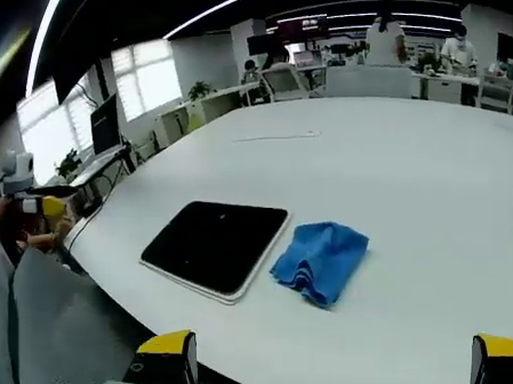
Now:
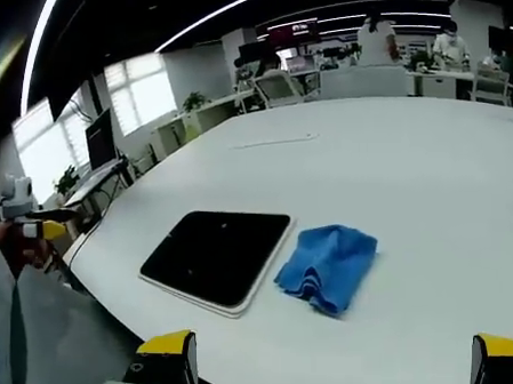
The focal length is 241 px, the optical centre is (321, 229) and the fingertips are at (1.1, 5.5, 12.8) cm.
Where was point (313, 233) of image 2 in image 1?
[308, 228]
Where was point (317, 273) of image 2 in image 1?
[309, 266]
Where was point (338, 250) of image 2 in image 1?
[331, 245]
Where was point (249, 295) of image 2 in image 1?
[245, 284]
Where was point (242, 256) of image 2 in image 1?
[240, 247]
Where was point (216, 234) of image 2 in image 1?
[215, 225]
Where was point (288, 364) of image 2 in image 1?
[279, 350]
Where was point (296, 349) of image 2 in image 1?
[287, 336]
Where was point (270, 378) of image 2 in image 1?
[261, 364]
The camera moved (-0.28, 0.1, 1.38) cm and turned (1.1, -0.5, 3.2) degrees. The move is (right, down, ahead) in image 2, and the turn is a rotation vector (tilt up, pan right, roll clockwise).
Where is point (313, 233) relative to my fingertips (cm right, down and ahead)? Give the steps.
In image 1: (308, 228)
Lens distortion: small
Without the rotation = (308, 228) rotated by (-1.1, 0.5, -3.2) degrees = (310, 233)
Shift in x = 310 - 313 = -3 px, too small to triangulate
Depth by eye ≈ 28.5 cm
Right of the camera = (x - centre x) × depth / focal length = (313 - 321) × 28.5 / 241 = -0.9 cm
Down from the camera = (y - centre y) × depth / focal length = (233 - 229) × 28.5 / 241 = 0.5 cm
Offset = (right, down, depth) - fingertips = (-0.9, 0.5, 28.5) - (1.1, 5.5, 12.8) = (-2.0, -5.0, 15.7) cm
Would closing now pinch that exact spot? no
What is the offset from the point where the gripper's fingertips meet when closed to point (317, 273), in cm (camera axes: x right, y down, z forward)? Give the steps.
In image 1: (309, 266)
Lens distortion: small
Without the rotation = (309, 266) rotated by (-1.1, 0.5, -3.2) degrees = (313, 271)
Shift in x = 313 - 317 = -4 px, too small to triangulate
Depth by eye ≈ 21.1 cm
Right of the camera = (x - centre x) × depth / focal length = (317 - 321) × 21.1 / 241 = -0.4 cm
Down from the camera = (y - centre y) × depth / focal length = (273 - 229) × 21.1 / 241 = 3.9 cm
Offset = (right, down, depth) - fingertips = (-0.4, 3.9, 21.1) - (1.1, 5.5, 12.8) = (-1.5, -1.6, 8.3) cm
Would closing now pinch that exact spot? no
